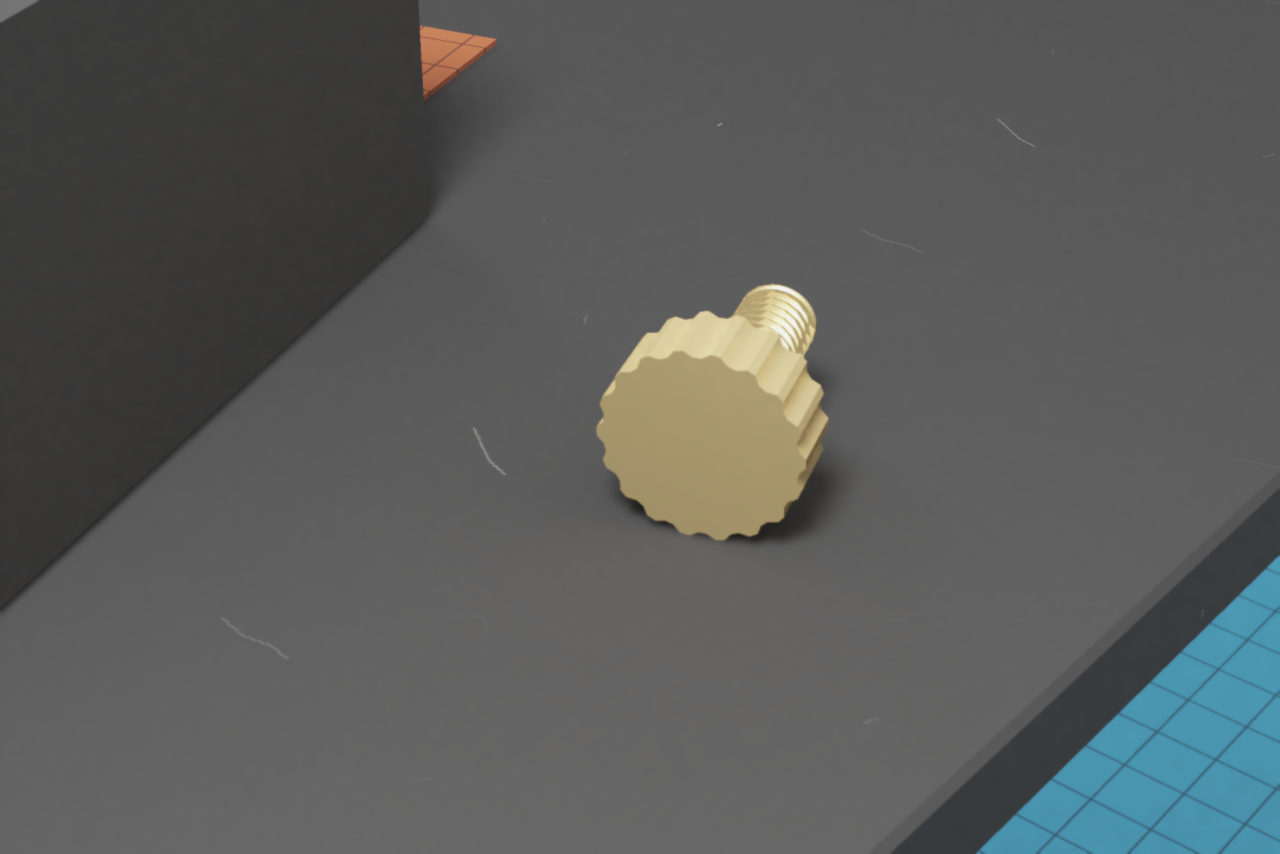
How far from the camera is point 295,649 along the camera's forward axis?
451 millimetres

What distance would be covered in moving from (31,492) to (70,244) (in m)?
0.053

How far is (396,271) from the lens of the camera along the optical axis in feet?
1.932

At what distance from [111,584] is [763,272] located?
20.5 cm

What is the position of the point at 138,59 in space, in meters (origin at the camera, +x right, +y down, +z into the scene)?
(-0.107, -0.079, 0.464)

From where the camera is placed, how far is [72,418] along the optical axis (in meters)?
0.470

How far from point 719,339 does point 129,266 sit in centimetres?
13.1

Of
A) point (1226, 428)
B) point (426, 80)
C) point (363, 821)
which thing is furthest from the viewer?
point (426, 80)

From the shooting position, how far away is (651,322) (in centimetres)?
56.6

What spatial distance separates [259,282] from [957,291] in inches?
7.27

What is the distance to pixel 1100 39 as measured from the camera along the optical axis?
2.383ft

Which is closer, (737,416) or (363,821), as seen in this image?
(363,821)

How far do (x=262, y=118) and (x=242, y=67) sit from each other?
1.7 cm

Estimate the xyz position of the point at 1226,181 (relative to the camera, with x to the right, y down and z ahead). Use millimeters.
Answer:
(172, -72, 636)

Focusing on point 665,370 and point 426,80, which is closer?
point 665,370

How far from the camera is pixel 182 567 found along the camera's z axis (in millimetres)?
475

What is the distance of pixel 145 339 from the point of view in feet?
1.608

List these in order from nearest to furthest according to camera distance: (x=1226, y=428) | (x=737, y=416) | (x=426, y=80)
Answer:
(x=737, y=416), (x=1226, y=428), (x=426, y=80)

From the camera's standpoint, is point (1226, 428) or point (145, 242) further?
point (1226, 428)

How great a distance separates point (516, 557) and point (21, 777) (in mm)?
117

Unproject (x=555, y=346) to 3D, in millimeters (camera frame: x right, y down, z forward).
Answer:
(-22, -21, 555)

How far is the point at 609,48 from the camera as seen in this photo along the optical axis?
2.359 feet

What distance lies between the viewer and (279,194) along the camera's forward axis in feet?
1.747
